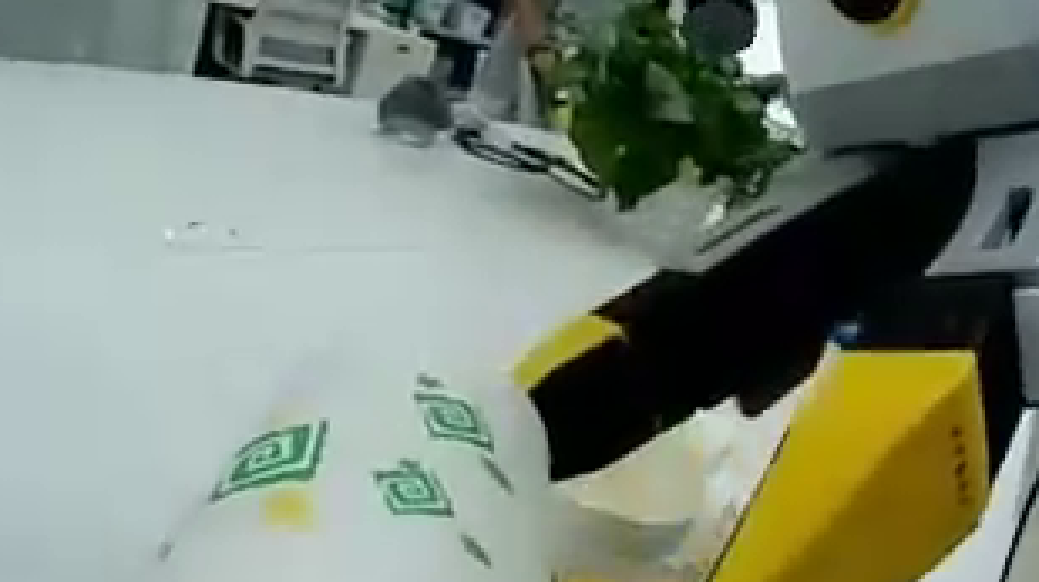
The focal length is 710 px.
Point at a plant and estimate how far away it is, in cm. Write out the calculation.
Position in the image: (653, 105)
Endpoints: (613, 30), (706, 182)
Size in the image = √((706 - 613)² + (182 - 30)²) = 178 px
Real size ≈ 22.8 cm
Depth = focal length × real size / size in the image = 710 × 22.8 / 178 = 90.9 cm
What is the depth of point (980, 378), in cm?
8.1
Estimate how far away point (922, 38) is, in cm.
13.6
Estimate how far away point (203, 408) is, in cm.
34.6
